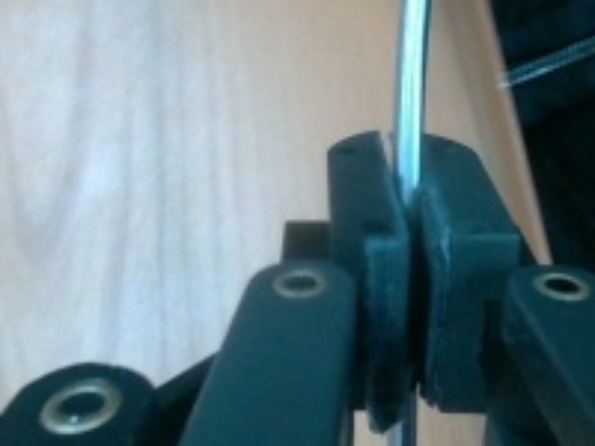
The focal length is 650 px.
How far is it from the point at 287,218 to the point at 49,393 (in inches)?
5.04

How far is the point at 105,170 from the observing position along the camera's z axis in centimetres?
20.2

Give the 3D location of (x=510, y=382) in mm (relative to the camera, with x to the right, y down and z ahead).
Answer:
(27, 20, 79)

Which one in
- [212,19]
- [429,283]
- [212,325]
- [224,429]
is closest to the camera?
[224,429]

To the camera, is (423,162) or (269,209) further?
(269,209)

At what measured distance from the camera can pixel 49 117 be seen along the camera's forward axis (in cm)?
20.9

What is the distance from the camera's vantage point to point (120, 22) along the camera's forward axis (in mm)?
216

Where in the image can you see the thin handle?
(420, 28)

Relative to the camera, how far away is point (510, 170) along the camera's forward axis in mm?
183

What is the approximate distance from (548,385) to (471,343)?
0.020m

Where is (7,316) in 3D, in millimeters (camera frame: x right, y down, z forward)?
(-83, 27, 193)

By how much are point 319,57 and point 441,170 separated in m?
0.118

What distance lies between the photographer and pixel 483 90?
0.637 feet

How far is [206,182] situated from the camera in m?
0.197

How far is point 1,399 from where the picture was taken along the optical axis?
0.612ft

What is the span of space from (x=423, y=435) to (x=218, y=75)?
124 millimetres

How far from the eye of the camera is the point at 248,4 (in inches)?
8.36

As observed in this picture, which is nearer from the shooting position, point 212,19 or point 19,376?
point 19,376
